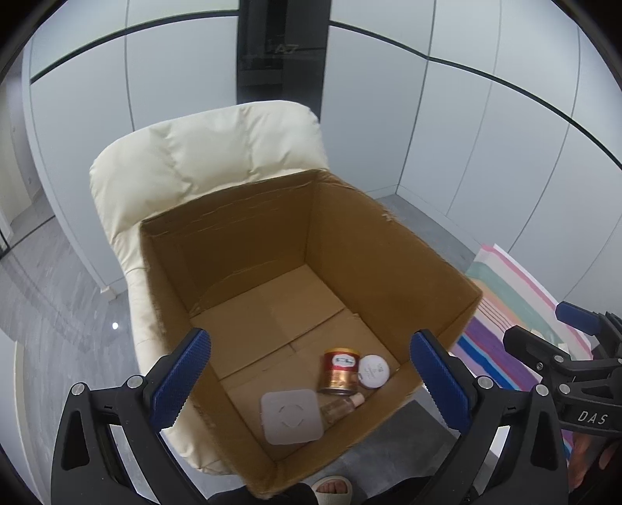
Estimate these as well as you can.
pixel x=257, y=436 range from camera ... 266 millimetres
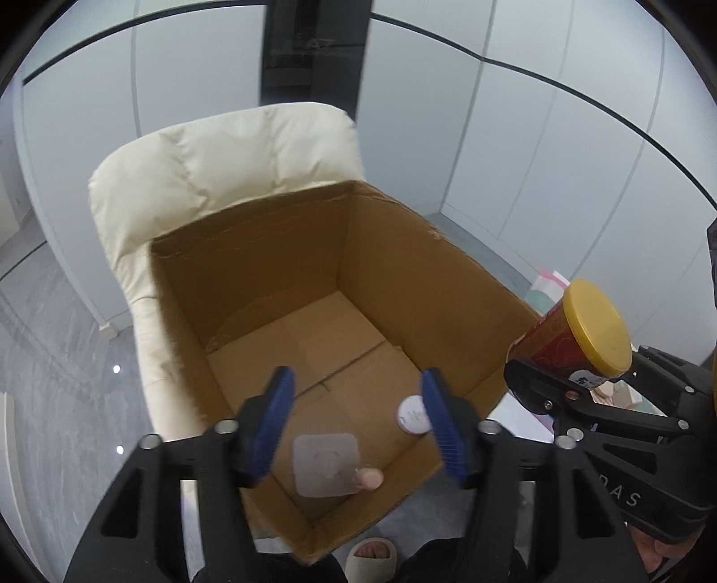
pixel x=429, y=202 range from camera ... 1543 millimetres
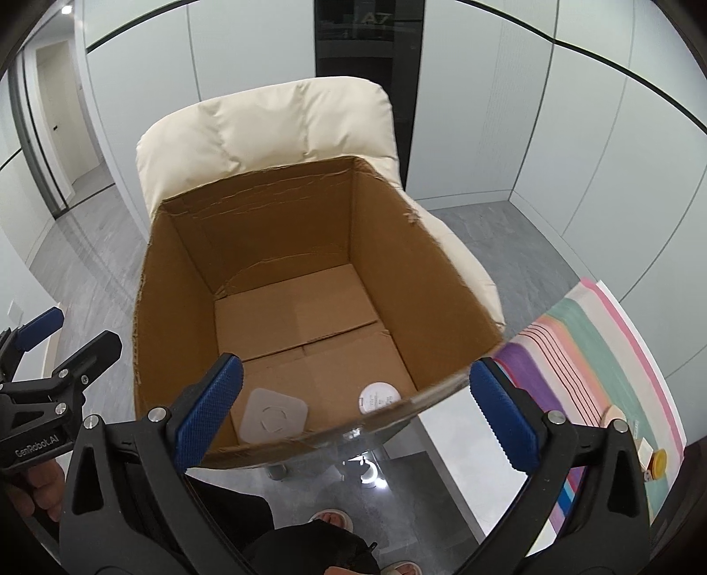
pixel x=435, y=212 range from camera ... 1322 millimetres
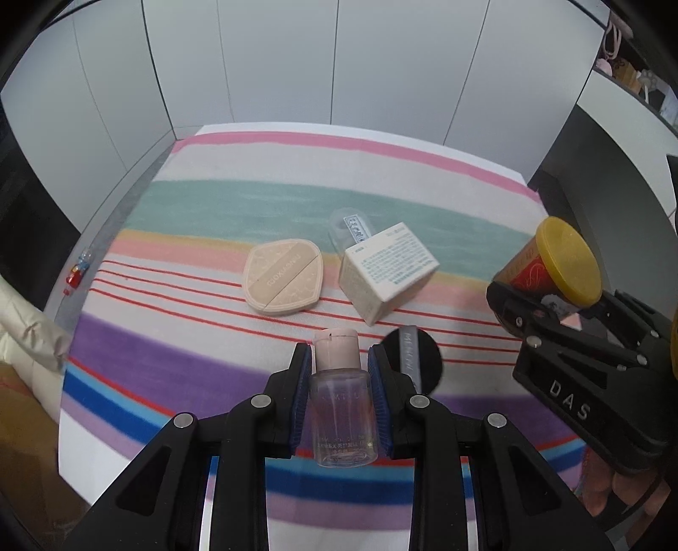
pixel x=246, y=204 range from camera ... 251 millimetres
